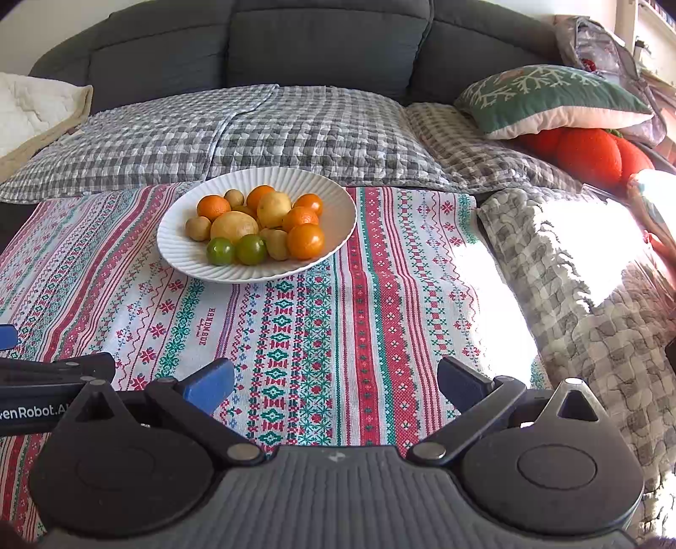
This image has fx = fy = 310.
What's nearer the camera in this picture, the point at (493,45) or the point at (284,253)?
The point at (284,253).
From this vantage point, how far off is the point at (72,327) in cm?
~23.6 centimeters.
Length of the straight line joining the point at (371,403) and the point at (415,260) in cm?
~16.8 centimeters.
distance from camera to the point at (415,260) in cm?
~32.4 centimeters.
